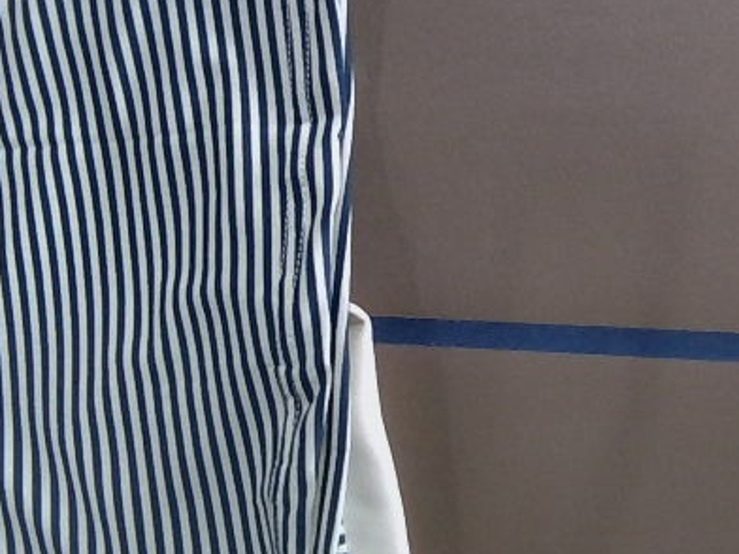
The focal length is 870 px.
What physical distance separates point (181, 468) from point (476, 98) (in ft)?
0.547

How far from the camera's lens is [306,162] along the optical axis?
30.3 cm

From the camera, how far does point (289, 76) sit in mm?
310

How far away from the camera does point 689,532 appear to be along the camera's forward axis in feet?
0.950

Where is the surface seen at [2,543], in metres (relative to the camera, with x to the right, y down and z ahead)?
(-0.132, 0.096, 0.314)

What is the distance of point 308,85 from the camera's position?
308 mm

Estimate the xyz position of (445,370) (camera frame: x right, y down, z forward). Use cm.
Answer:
(2.7, 3.3, 30.5)

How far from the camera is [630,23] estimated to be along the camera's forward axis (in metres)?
0.301

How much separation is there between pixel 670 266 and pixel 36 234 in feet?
0.739

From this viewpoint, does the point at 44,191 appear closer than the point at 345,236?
No

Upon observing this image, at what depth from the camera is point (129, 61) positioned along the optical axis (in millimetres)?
318

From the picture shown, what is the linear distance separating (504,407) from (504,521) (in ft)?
0.130

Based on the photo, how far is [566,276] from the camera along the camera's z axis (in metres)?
0.300

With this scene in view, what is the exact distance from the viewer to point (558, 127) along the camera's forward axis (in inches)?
11.93

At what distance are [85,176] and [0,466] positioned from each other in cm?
10.9

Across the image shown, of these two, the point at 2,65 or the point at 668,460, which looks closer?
the point at 668,460

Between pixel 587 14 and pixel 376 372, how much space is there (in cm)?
14.5

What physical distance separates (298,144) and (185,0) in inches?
2.54

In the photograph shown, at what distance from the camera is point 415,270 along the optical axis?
1.010 ft

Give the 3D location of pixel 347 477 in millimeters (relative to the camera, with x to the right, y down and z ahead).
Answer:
(-8, 70, 302)
